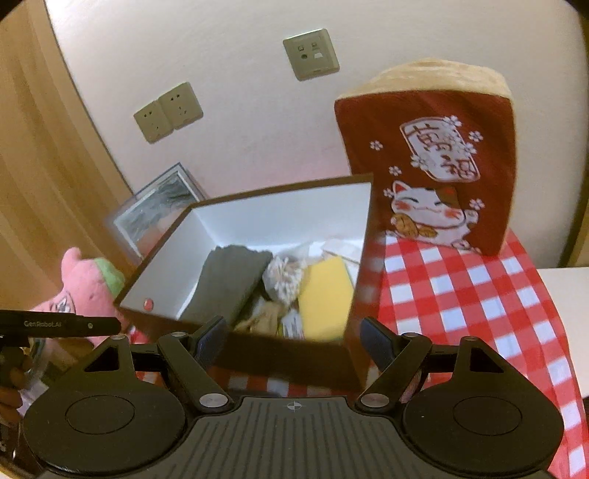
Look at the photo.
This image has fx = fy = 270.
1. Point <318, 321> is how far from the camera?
31.4 cm
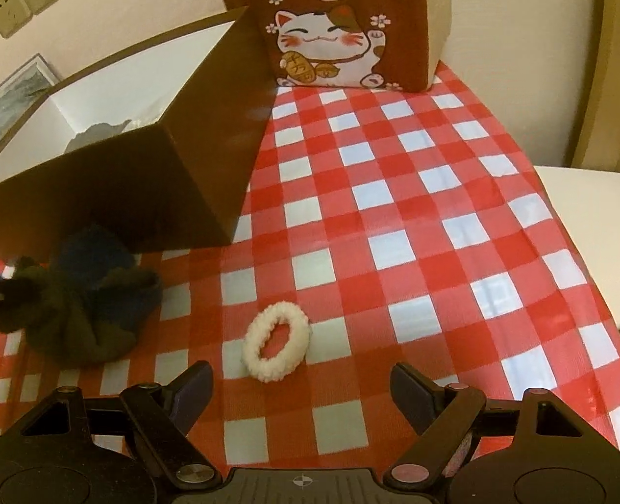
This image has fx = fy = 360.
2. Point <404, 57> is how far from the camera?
33.1 cm
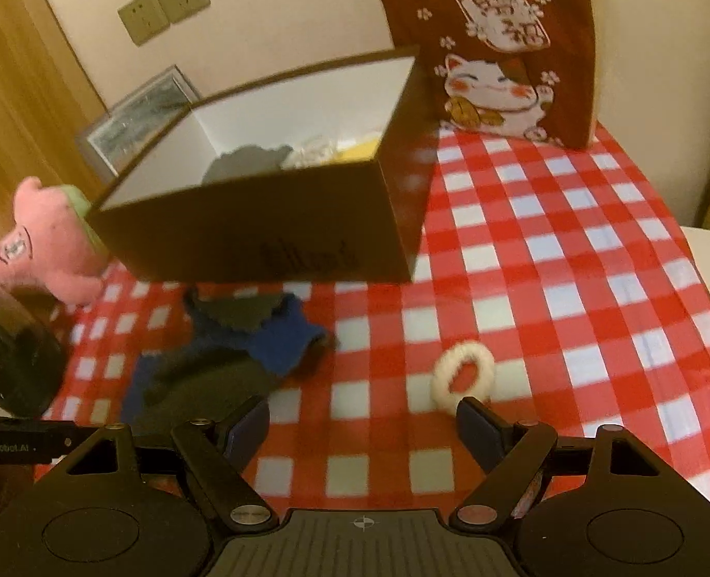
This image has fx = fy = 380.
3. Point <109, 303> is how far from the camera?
43.2 cm
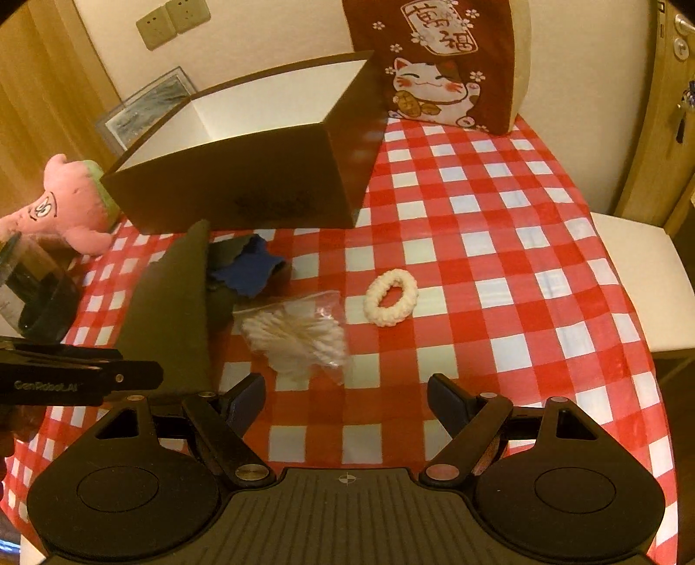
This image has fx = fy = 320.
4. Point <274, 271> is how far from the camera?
30.9 cm
